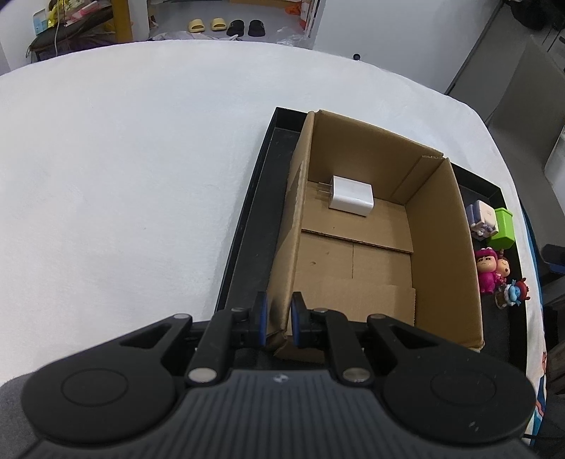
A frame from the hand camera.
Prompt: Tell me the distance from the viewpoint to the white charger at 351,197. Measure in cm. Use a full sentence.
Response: Looking through the camera, the white charger at 351,197 is about 25.6 cm away.

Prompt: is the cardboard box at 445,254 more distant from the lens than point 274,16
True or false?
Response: False

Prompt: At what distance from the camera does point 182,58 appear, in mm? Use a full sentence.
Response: Measured from the camera, point 182,58 is 390 mm away.

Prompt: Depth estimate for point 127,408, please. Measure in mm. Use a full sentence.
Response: Point 127,408 has a depth from the camera of 42 mm.

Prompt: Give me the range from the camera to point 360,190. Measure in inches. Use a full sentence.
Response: The range from the camera to point 360,190 is 10.3 in.

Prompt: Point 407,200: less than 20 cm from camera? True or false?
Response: False

